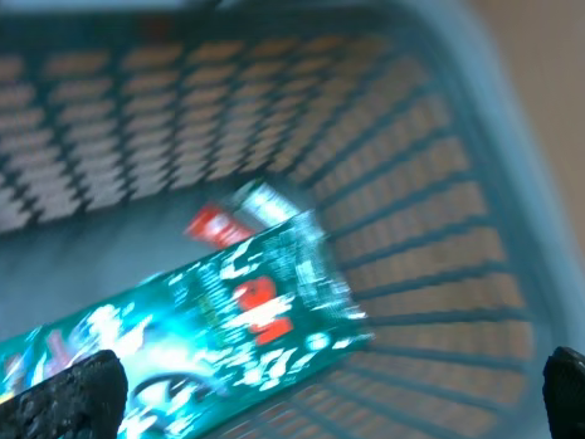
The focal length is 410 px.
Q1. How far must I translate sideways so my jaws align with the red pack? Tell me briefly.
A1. Just about 12.3 centimetres to the left.

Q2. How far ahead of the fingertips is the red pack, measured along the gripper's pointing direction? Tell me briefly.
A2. About 29.6 centimetres along the axis.

